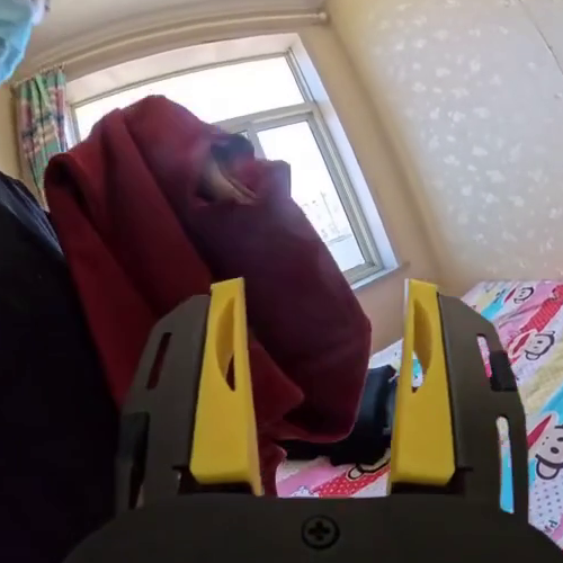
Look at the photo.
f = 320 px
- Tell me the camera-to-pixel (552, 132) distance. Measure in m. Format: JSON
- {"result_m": 0.97}
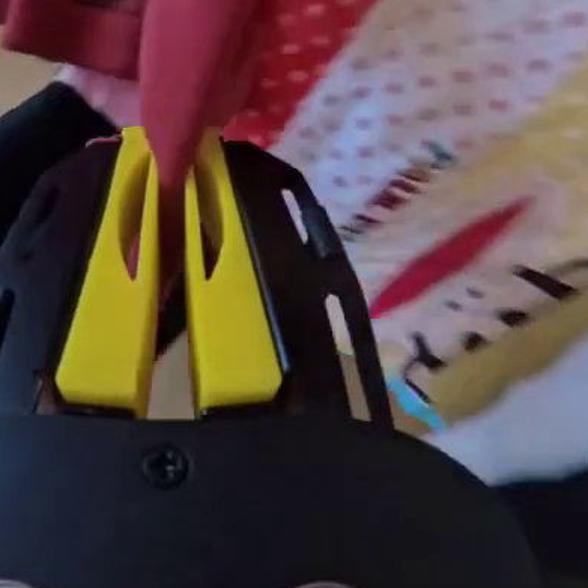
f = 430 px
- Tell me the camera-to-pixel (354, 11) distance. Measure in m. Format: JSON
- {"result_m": 0.18}
